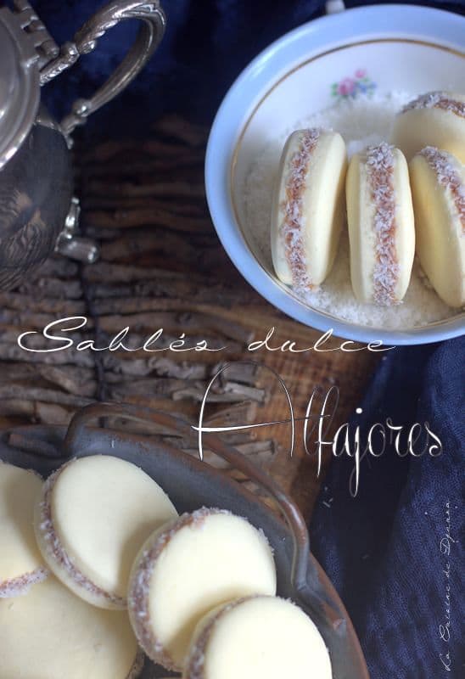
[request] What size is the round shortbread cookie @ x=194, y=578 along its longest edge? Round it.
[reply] around 5 centimetres
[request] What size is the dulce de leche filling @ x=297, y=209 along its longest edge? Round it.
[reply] around 5 centimetres
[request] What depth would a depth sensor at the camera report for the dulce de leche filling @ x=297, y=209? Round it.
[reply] About 39 centimetres.
